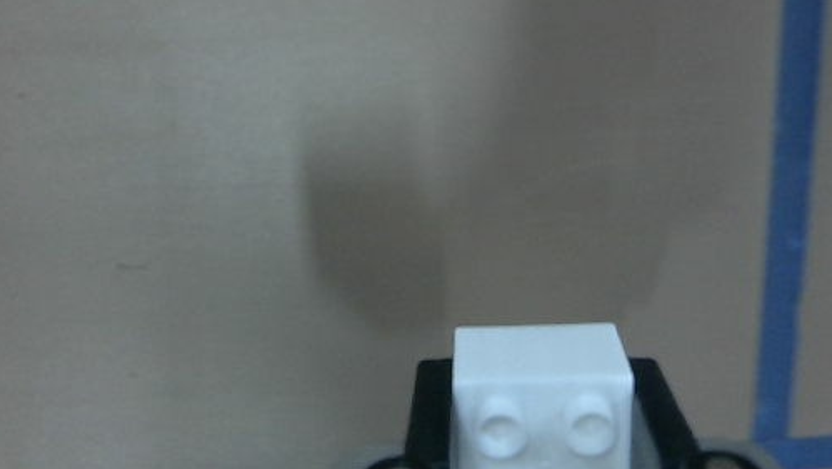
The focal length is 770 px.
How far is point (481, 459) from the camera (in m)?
0.14
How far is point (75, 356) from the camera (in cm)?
17.7
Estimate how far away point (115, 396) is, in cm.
18.0
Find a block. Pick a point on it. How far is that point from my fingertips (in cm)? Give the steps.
Where the fingertips would meet: pixel (536, 407), depth ≈ 16.0 cm
Block: pixel (541, 448), depth ≈ 13.9 cm
Ahead = object depth - fingertip depth = 13.9 - 16.0 = -2.1 cm
Right of the fingertips ≈ -0.1 cm
Down from the fingertips ≈ 0.0 cm
Distance = √(ahead² + right² + down²) = √((-2.1)² + (-0.1)² + 0.0²) = 2.1 cm
